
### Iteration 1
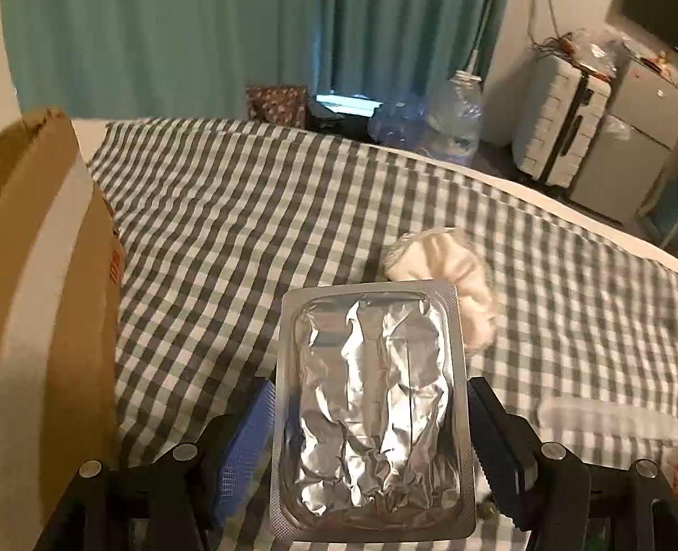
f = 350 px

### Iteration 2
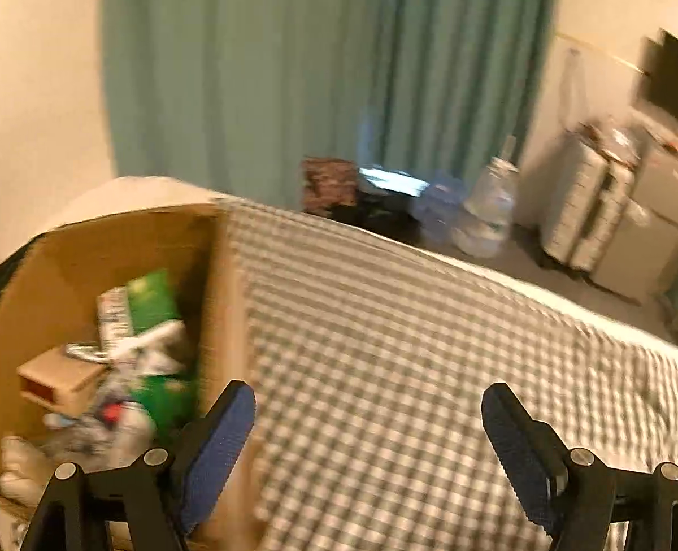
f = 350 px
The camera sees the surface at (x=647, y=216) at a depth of 42.5 inches.
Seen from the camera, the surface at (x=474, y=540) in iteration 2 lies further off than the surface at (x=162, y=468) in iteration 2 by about 5.5 inches.
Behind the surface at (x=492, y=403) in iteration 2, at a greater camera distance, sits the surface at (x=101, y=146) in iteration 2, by 18.0 inches.
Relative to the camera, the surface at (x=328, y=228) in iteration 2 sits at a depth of 18.7 inches.
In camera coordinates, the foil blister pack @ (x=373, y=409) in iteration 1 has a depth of 4.0 inches.
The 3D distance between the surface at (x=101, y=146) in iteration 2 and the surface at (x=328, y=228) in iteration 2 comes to 20.5 inches.
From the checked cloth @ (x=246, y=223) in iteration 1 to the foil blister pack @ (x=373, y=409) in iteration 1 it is 8.2 inches.
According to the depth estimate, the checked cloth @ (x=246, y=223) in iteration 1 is 10.8 inches from the camera.
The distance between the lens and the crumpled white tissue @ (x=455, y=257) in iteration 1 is 8.3 inches.
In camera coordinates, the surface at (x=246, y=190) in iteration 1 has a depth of 11.6 inches.
